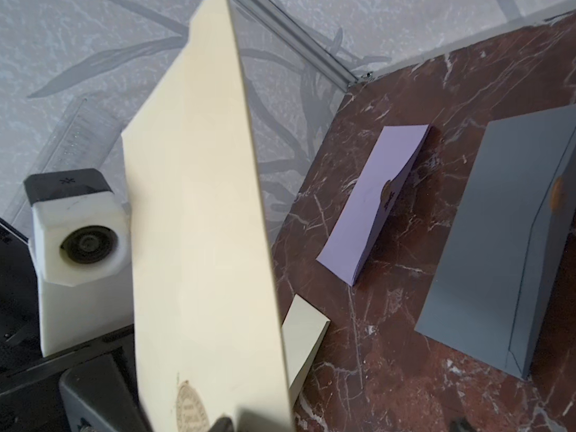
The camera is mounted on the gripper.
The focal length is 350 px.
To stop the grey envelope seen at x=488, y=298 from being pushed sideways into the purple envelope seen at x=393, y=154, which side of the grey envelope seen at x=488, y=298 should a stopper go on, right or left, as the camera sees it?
Left
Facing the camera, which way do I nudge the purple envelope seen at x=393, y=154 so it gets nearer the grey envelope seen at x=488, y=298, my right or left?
Left
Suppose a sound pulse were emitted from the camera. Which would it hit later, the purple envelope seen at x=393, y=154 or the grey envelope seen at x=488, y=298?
The purple envelope
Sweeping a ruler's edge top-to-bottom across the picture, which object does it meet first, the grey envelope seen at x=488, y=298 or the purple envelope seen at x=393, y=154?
The purple envelope
